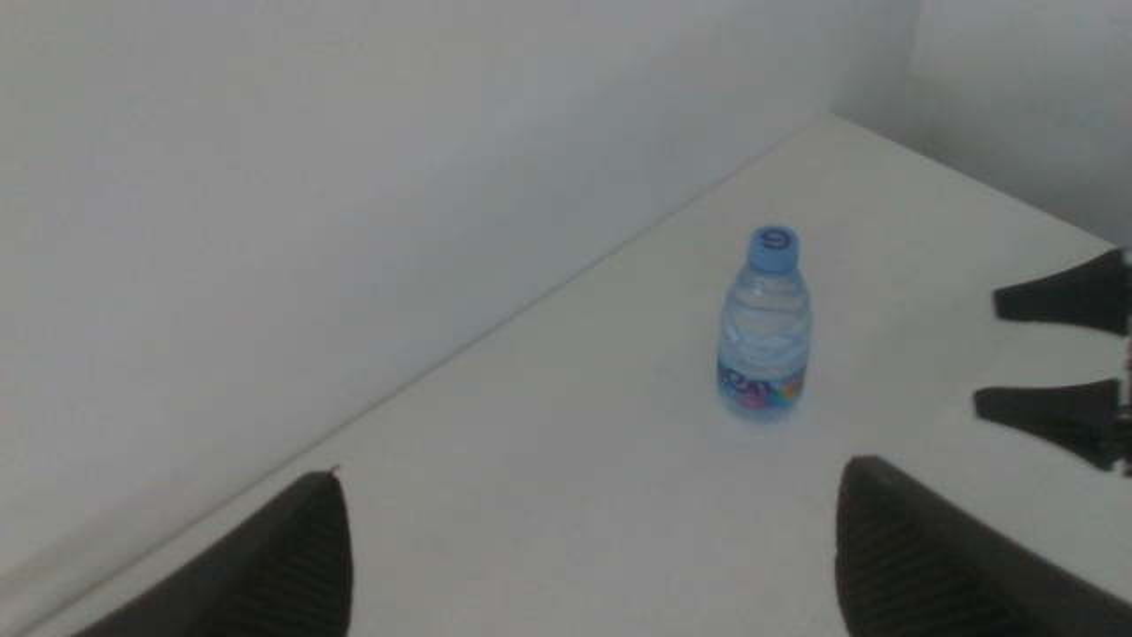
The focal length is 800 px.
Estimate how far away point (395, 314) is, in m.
0.65
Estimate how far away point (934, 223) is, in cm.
75.3
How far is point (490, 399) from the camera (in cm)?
69.7
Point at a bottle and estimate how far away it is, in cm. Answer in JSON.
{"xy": [763, 345], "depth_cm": 54.9}
